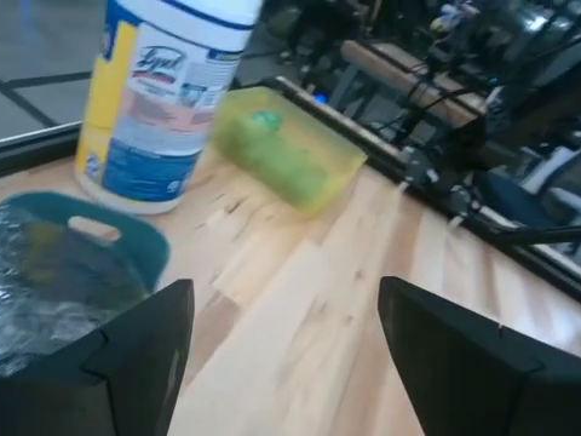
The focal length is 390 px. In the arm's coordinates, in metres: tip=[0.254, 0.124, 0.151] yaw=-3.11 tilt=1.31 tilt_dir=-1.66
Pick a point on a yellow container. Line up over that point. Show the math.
Yellow container: at (270, 137)
Where the gripper would land: below the picture
Offset right in the picture ~ 0.053 m
Offset up in the picture ~ 0.364 m
Picture right, in the arm's axes = (cos(yaw), sin(yaw)) = (cos(-3.11), sin(-3.11)) = (-1.000, -0.032)
Picture up, in the arm's axes = (-sin(yaw), cos(yaw)) = (0.032, -1.000)
Move = offset right * picture right + offset up * picture up = 0.053 * (-1.000, -0.032) + 0.364 * (0.032, -1.000) = (-0.041, -0.366) m
New position = tip + move = (0.254, 0.124) + (-0.041, -0.366) = (0.213, -0.242) m
Length of the move = sqrt((-0.041)**2 + (-0.366)**2) = 0.368 m
Lined up already (within 0.02 m)? 0.368 >= 0.02, so no
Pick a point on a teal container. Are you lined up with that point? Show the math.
Teal container: at (141, 244)
Where the gripper would land: below the picture
Offset right in the picture ~ -0.046 m
Offset up in the picture ~ 0.130 m
Picture right, in the arm's axes = (cos(yaw), sin(yaw)) = (cos(-3.11), sin(-3.11)) = (-1.000, -0.032)
Picture up, in the arm's axes = (-sin(yaw), cos(yaw)) = (0.032, -1.000)
Move = offset right * picture right + offset up * picture up = -0.046 * (-1.000, -0.032) + 0.130 * (0.032, -1.000) = (0.050, -0.129) m
New position = tip + move = (0.254, 0.124) + (0.050, -0.129) = (0.304, -0.005) m
Length of the move = sqrt(0.050**2 + (-0.129)**2) = 0.138 m
Lined up (within 0.02 m)? 0.138 >= 0.02, so no
